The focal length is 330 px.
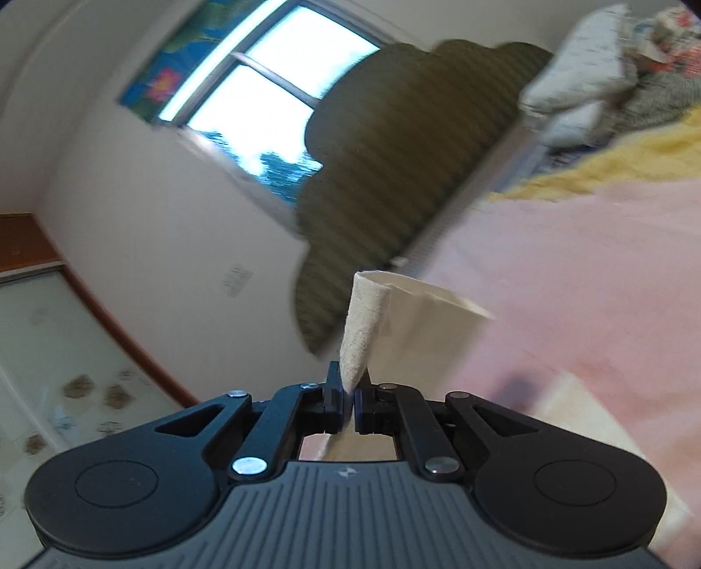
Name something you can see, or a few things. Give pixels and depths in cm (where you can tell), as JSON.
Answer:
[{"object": "pants", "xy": [366, 332]}, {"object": "yellow blanket", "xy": [614, 166], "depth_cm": 32.3}]

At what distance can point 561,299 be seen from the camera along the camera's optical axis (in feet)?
0.857

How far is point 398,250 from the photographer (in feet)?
4.844

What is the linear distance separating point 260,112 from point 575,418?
5.908 ft

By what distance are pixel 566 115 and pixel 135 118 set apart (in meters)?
2.113

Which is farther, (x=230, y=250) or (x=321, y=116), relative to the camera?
(x=230, y=250)

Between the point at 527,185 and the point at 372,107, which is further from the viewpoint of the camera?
the point at 372,107

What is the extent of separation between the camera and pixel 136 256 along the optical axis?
161.1cm

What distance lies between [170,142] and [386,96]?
118.6 cm

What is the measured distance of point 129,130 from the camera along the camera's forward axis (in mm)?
1470

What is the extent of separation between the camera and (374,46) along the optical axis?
137.3 centimetres

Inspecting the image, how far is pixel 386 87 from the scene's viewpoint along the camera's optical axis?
132.4 cm

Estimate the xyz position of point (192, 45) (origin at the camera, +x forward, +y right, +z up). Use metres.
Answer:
(1.328, -0.929, 1.472)

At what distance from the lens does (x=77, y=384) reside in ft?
3.915

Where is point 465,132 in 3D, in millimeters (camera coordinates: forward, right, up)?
(1337, 529, 772)

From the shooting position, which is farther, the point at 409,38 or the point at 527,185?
the point at 409,38

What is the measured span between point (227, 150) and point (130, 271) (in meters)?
0.904

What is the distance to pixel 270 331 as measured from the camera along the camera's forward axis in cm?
165.0
